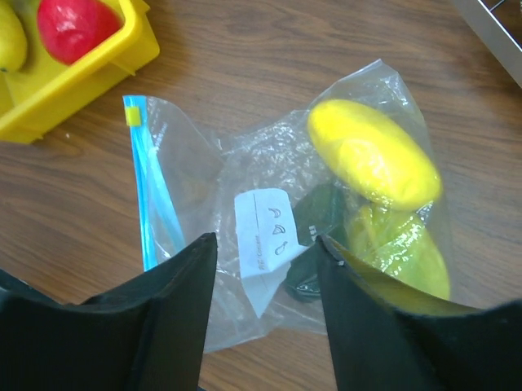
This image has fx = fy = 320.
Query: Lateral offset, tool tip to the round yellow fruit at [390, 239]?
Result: 9cm to the right
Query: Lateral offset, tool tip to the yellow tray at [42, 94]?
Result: 23cm to the left
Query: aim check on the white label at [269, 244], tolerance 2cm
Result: nope
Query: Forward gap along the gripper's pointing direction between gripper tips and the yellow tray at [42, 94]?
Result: 21cm
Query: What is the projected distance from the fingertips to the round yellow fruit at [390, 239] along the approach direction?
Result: 4cm
